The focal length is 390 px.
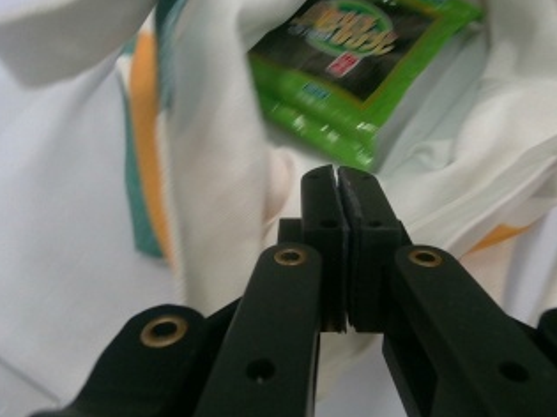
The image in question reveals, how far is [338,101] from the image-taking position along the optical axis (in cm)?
18.5

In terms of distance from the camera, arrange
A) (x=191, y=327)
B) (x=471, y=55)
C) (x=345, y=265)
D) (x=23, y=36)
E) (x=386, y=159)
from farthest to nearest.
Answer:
(x=471, y=55)
(x=386, y=159)
(x=23, y=36)
(x=345, y=265)
(x=191, y=327)

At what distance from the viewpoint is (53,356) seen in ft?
0.542

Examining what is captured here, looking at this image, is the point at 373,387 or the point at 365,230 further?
the point at 373,387

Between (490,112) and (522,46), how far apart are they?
61mm

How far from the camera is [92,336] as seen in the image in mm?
169

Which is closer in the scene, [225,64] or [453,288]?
[453,288]

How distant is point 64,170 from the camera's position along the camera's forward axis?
200 mm

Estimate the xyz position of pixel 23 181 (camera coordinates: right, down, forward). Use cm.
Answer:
(-12.4, -1.3, 19.7)

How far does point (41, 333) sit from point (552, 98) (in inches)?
9.87

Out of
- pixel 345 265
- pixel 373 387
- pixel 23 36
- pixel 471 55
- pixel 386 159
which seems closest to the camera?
pixel 345 265

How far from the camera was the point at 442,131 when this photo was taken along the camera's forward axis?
208mm

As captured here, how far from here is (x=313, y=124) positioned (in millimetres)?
186

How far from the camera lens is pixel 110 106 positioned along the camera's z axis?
0.710ft

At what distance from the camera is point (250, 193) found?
11.4 centimetres

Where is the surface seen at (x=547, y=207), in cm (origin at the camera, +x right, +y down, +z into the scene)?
(12.8, 0.0, 17.2)

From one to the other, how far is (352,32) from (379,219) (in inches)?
6.70

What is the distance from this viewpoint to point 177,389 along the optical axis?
0.052 metres

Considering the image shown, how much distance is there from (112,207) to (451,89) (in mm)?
203

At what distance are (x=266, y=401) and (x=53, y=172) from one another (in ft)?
0.630

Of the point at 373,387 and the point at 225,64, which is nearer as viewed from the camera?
the point at 225,64

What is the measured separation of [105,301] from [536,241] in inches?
8.53

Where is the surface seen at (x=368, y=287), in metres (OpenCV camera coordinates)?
(0.020, 0.017, 0.082)
